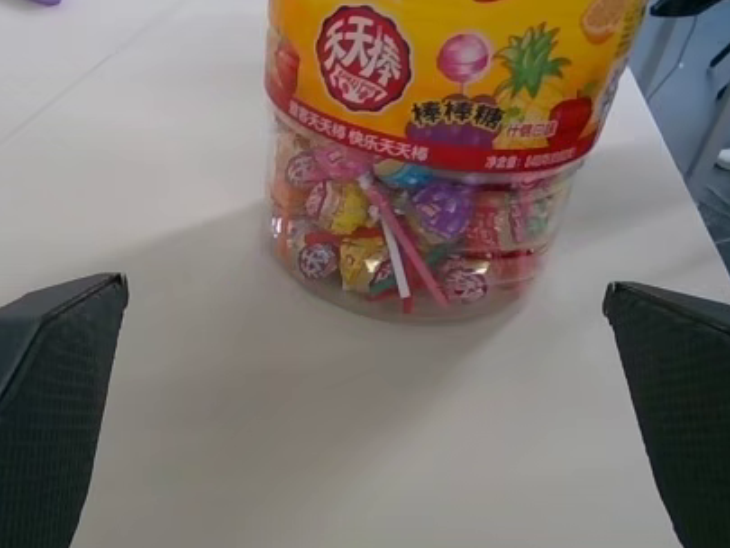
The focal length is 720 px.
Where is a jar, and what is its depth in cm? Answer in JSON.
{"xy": [458, 4], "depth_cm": 19.0}
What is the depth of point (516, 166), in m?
0.22
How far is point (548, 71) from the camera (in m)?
0.20
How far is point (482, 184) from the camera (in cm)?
22.6
